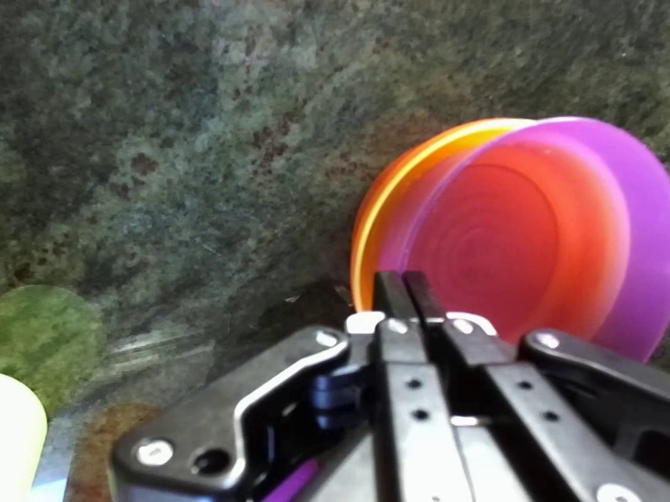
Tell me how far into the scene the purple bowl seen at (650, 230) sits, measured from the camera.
Approx. 189 mm
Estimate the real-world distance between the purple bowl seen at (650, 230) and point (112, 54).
Approx. 219 mm
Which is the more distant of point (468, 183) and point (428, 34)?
Point (428, 34)
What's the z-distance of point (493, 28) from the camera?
Approx. 240 mm
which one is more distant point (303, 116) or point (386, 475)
Point (303, 116)
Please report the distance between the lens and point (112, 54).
Approx. 209 mm
